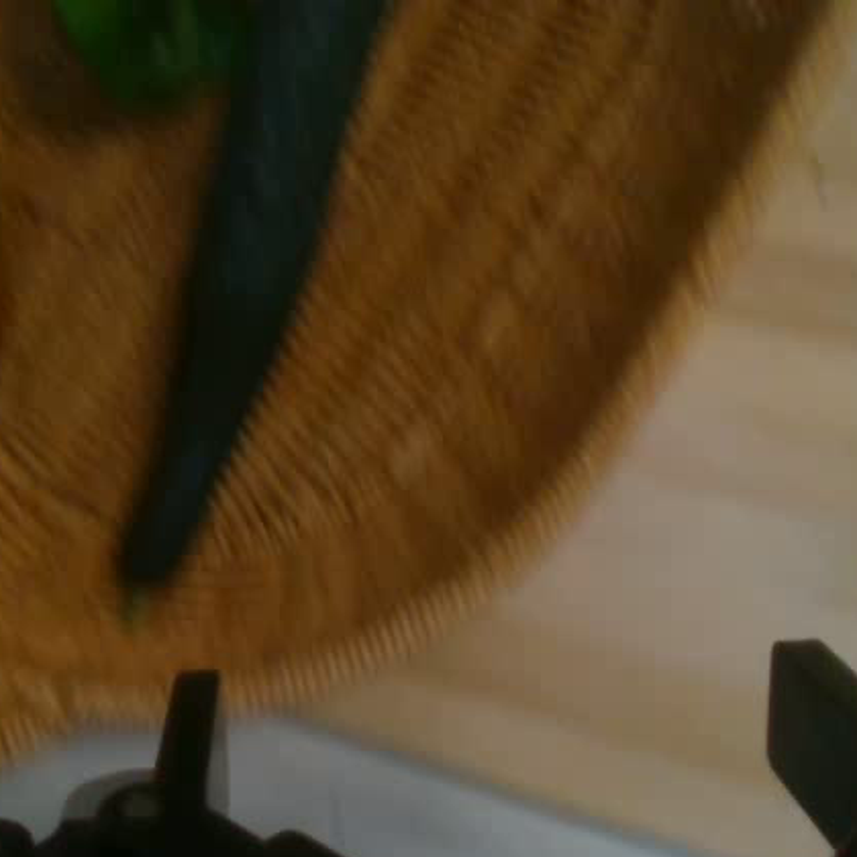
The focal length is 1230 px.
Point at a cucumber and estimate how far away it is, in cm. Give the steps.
Pixel: (296, 86)
Edge pixels: (188, 278), (292, 308)
Apparent size = sqrt((292 - 188)**2 + (308 - 278)**2) = 108 px
Real size ~ 2.8 cm
Depth = focal length * real size / apparent size = 1230 * 2.8 / 108 = 31.9 cm
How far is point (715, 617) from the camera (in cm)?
32.5
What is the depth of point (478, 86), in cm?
34.1
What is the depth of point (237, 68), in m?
0.310
